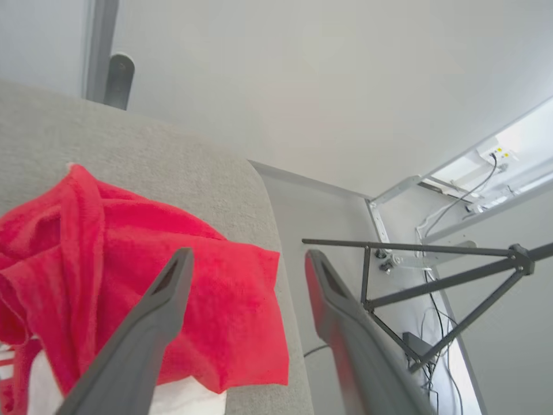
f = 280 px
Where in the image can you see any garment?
118,271
